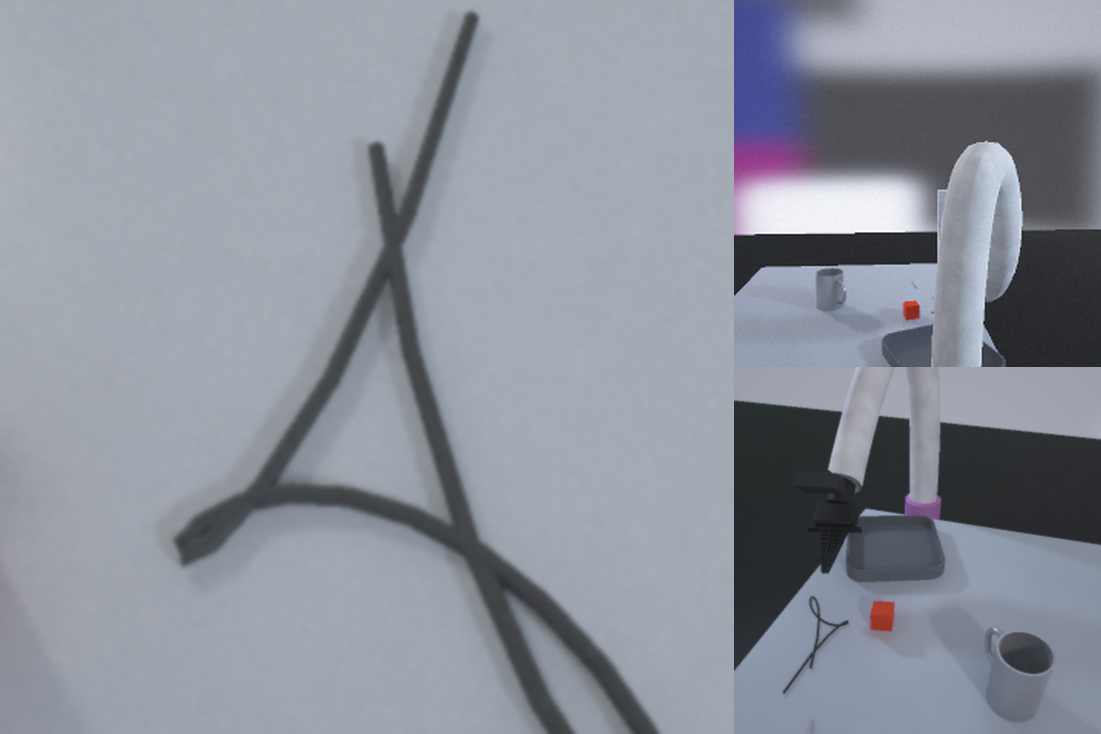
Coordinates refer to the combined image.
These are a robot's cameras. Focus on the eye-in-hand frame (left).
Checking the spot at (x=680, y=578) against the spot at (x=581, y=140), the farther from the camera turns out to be the spot at (x=581, y=140).
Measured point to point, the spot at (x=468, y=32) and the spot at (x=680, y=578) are 13.9 cm apart.
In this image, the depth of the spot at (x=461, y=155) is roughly 25.1 cm.
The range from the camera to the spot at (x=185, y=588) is 20.0 cm.
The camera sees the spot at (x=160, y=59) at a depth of 28.1 cm.
